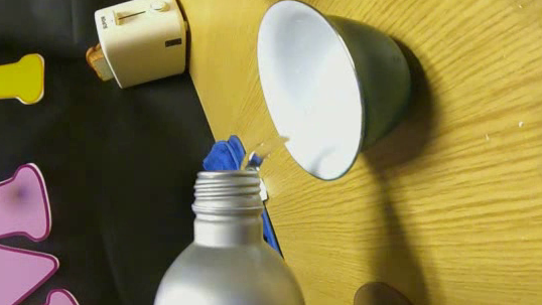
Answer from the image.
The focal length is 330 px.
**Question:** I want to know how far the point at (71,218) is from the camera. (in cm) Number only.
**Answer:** 40.1

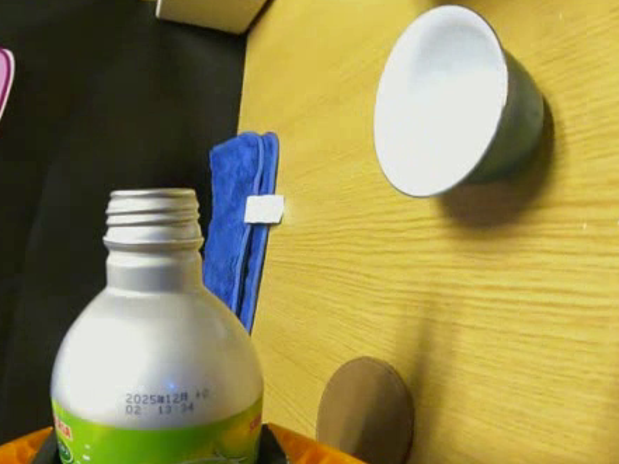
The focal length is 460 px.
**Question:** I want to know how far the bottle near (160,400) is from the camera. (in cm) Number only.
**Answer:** 9.1

